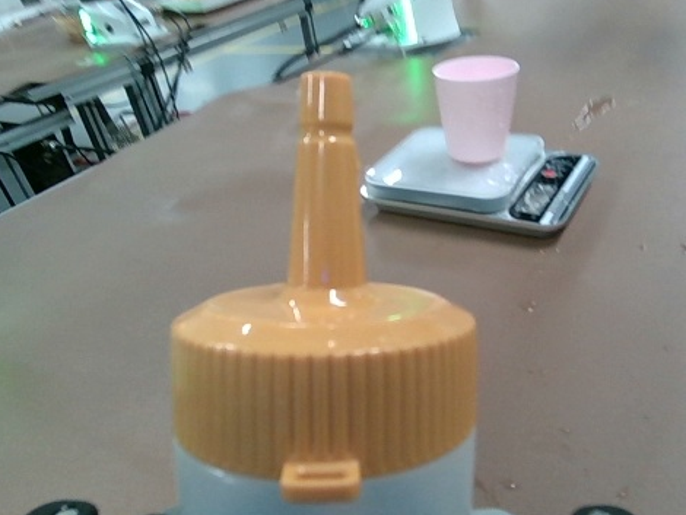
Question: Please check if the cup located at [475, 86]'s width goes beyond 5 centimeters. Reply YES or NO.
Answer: YES

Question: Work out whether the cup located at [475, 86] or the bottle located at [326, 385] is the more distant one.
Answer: the cup

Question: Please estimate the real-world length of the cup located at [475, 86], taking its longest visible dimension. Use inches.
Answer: 4.2 inches

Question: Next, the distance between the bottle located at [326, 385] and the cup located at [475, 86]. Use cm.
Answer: 45.3 centimeters

